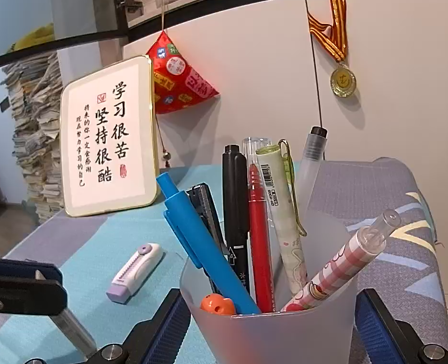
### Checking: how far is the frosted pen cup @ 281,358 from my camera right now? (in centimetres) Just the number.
9.3

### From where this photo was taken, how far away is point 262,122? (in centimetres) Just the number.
66.3

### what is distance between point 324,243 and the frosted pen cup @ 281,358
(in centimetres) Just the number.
5.9

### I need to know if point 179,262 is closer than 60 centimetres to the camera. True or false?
True.

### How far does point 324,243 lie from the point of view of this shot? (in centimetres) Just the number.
13.1

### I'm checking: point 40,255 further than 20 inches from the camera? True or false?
False.

